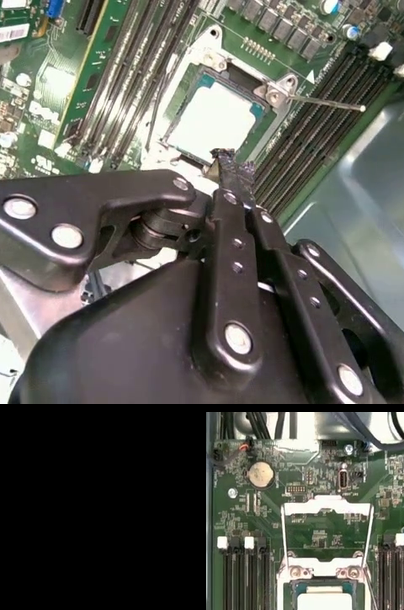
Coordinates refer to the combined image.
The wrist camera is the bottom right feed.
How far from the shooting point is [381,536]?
9.34 inches

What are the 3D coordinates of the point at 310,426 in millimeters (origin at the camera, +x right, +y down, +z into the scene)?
(5, -73, 262)

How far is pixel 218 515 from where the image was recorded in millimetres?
242

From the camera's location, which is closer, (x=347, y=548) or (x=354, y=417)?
(x=354, y=417)

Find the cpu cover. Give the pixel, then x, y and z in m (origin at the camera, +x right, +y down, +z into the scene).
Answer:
(326,504), at (0.017, -0.005, 0.240)

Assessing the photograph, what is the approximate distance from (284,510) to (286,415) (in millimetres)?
88

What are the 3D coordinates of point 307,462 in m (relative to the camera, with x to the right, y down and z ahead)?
(0.002, -0.039, 0.245)

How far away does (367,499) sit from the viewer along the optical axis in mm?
241

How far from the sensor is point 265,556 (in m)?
0.23

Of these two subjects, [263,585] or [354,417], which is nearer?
[354,417]

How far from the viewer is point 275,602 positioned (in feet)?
0.77

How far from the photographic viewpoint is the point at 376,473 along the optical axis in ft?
0.80

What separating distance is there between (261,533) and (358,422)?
11.2 cm

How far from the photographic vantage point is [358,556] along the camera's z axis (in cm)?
23.6

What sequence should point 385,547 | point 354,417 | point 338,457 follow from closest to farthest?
point 354,417 < point 385,547 < point 338,457

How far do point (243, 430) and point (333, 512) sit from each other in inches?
4.26

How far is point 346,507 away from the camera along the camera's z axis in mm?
238

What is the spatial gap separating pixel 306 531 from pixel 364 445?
0.08 meters
